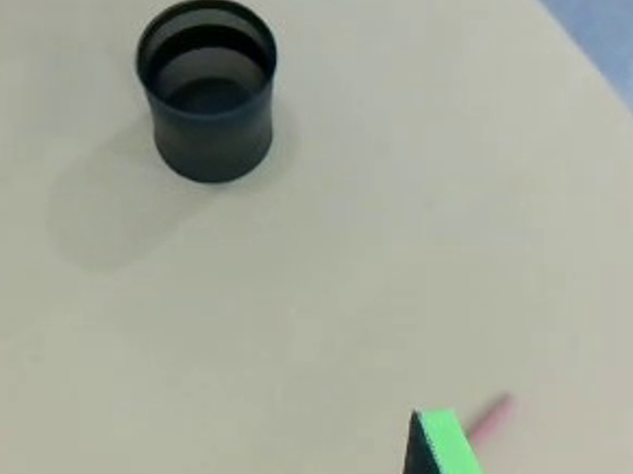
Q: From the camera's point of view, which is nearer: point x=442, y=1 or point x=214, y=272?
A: point x=214, y=272
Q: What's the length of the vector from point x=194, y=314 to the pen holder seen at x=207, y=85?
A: around 150 millimeters
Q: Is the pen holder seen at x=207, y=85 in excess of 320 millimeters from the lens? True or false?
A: true
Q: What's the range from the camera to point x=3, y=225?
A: around 504 millimeters
